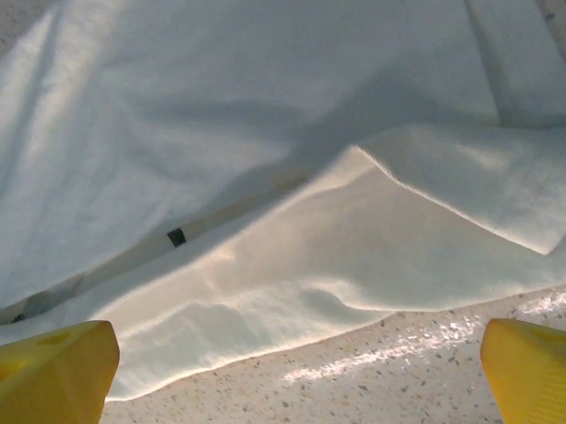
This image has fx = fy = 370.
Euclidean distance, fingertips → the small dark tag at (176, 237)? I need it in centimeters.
about 14.0cm

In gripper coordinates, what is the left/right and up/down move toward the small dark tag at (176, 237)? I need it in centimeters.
7.0cm to the left, 4.0cm down

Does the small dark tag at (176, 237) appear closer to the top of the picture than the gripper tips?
yes

